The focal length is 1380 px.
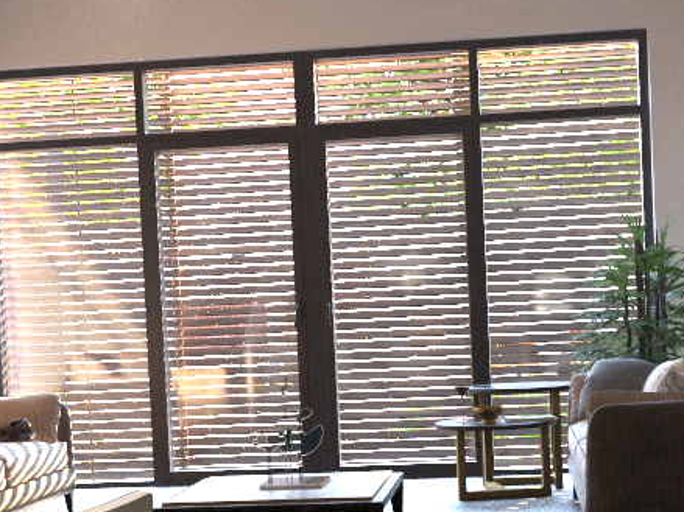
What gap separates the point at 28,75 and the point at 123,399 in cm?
232

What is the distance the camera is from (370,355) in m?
9.37

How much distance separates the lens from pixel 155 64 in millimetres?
9564

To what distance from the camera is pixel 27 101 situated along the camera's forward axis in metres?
9.75

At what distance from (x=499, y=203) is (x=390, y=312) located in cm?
104

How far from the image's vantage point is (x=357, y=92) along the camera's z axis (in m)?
9.46

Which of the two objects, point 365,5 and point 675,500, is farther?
point 365,5

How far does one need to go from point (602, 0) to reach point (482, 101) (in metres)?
1.01

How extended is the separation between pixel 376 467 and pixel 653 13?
3.50 m

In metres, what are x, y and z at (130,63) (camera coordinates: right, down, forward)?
(-1.44, -1.31, 9.59)

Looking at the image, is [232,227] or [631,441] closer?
[631,441]

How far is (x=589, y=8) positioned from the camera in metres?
9.11

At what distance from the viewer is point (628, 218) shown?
8.37 meters

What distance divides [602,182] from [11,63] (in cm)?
408

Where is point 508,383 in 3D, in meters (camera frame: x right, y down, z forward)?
(1.09, 0.83, 8.92)

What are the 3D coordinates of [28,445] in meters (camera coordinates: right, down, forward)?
(-1.76, 1.07, 7.71)

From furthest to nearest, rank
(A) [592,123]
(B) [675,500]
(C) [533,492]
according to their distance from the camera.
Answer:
(A) [592,123], (C) [533,492], (B) [675,500]

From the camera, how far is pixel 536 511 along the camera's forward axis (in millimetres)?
7413

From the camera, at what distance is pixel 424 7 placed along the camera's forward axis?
30.3ft

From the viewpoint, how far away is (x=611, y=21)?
358 inches

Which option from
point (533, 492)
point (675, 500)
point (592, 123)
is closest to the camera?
point (675, 500)

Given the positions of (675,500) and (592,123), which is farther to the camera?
(592,123)

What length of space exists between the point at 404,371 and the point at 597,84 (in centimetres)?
230
